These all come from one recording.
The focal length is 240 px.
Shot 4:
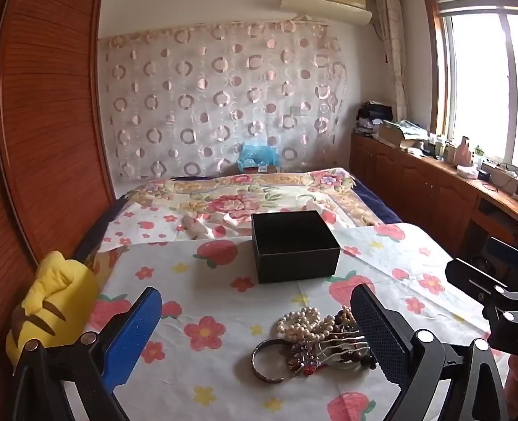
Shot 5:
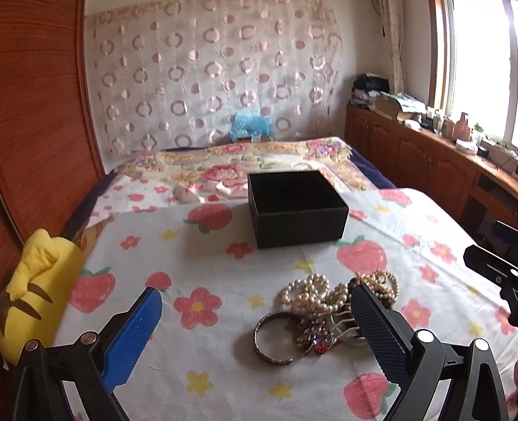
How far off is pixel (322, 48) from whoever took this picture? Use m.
1.74 m.
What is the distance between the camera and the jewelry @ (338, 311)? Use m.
0.21 m.
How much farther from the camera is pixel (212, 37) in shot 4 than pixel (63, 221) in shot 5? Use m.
0.91 m.
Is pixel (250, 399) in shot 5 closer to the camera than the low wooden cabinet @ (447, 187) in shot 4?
Yes.
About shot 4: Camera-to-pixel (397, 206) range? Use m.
1.65 m.
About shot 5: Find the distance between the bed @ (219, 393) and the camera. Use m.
0.16 m.
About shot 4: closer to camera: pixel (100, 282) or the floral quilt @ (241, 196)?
Pixel (100, 282).
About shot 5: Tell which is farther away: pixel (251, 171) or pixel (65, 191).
Pixel (251, 171).
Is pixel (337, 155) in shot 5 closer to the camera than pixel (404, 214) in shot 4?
Yes.
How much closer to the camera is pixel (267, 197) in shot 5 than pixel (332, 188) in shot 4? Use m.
1.00 m.
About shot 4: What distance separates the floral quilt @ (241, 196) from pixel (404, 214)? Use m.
1.25 m.
